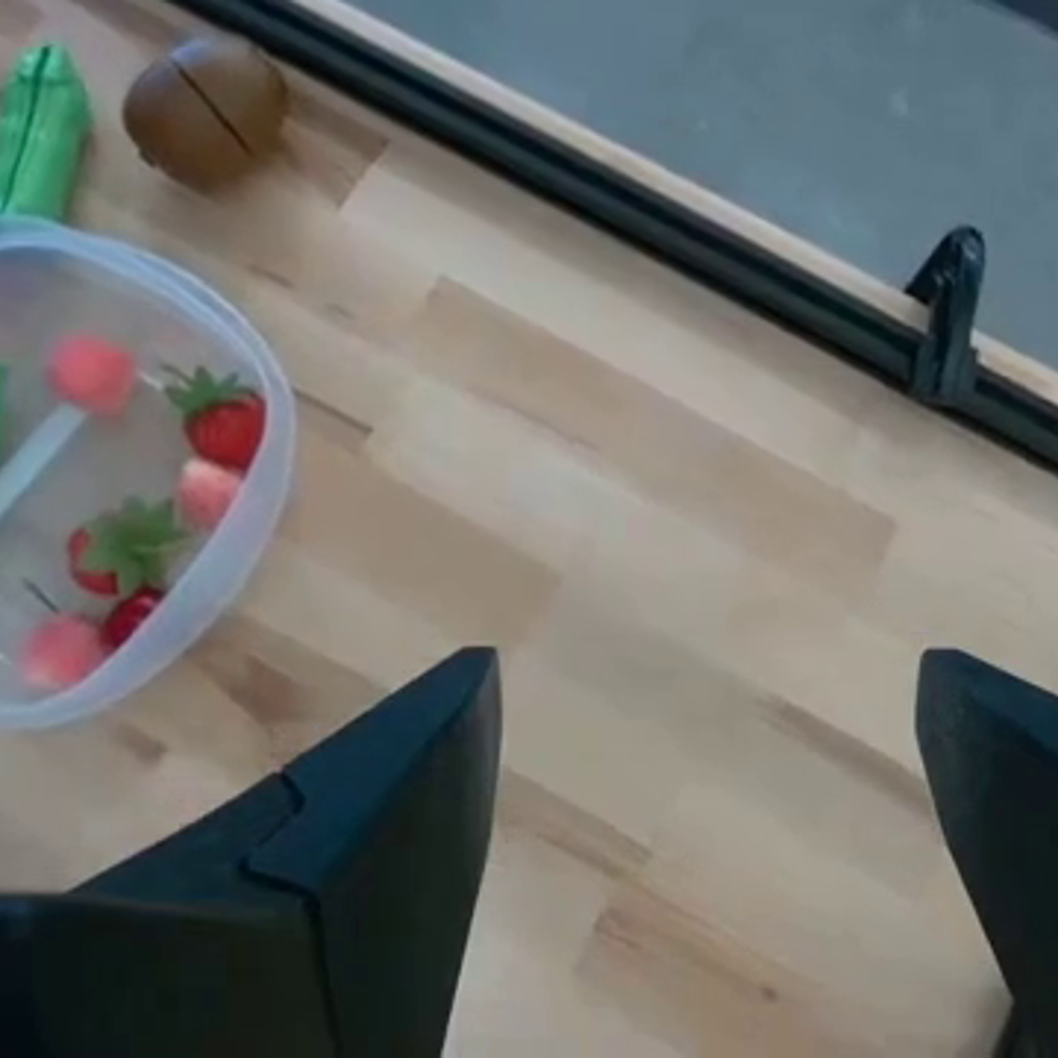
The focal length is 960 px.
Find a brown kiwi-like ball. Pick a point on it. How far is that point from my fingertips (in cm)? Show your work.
Where the fingertips would meet: at (739, 692), depth ~ 10.9 cm
Brown kiwi-like ball: at (210, 101), depth ~ 37.6 cm
Ahead = object depth - fingertip depth = 37.6 - 10.9 = 26.7 cm
Right of the fingertips ~ -18.4 cm
Down from the fingertips ~ -18.9 cm
Distance = sqrt(ahead**2 + right**2 + down**2) = sqrt(26.7**2 + (-18.4)**2 + (-18.9)**2) = 37.5 cm
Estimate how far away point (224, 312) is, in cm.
36.1
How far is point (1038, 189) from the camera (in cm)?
137.5
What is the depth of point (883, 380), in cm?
40.7
